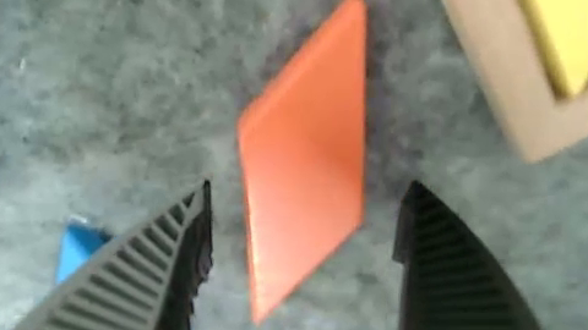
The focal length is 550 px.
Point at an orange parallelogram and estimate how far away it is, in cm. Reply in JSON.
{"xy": [301, 132], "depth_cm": 11.2}
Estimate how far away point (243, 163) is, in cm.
11.5
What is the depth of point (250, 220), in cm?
12.0
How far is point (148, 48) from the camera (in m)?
0.113
